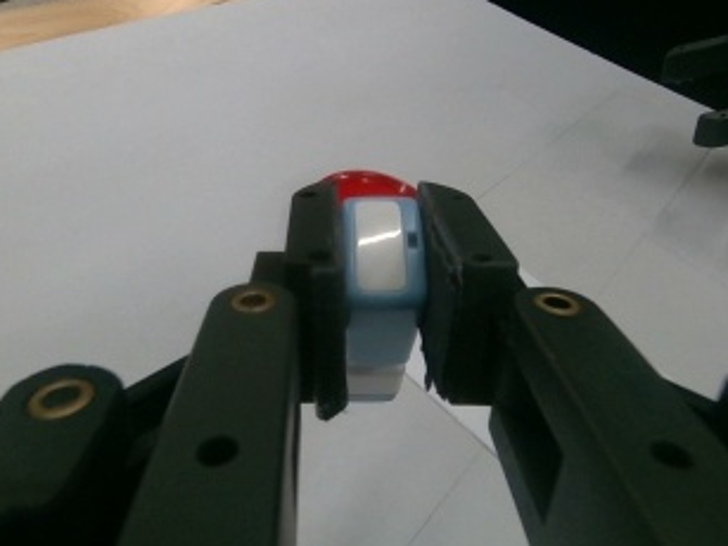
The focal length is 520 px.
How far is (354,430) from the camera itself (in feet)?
0.689

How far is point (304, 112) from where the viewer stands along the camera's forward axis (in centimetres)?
35.5

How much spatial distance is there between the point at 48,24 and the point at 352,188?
1.007 ft

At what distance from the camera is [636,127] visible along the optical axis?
1.456 ft

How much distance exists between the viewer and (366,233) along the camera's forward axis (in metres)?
0.105

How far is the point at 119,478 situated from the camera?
6.0cm

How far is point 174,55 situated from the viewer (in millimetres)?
367

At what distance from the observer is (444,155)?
356mm

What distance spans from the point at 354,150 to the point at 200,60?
0.139m

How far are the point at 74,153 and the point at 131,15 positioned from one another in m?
0.219

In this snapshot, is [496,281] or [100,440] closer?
[100,440]

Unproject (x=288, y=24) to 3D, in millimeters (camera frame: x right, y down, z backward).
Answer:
(-65, -212, -437)

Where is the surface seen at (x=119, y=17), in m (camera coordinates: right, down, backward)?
(-0.206, -0.215, -0.423)

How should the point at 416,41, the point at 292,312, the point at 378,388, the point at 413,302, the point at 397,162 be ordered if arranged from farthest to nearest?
1. the point at 416,41
2. the point at 397,162
3. the point at 378,388
4. the point at 413,302
5. the point at 292,312

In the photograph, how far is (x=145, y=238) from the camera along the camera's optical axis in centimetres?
25.2

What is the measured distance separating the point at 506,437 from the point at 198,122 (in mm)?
298

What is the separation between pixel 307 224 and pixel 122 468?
0.173 feet

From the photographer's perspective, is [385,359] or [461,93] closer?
[385,359]

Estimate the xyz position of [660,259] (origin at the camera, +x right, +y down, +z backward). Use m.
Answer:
(0.185, -0.008, -0.328)

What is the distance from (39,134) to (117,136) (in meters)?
0.042

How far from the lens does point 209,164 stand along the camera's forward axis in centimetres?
29.8

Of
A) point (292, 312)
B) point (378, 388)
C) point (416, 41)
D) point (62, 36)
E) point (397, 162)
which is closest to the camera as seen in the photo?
point (292, 312)

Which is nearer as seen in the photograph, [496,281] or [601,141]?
[496,281]
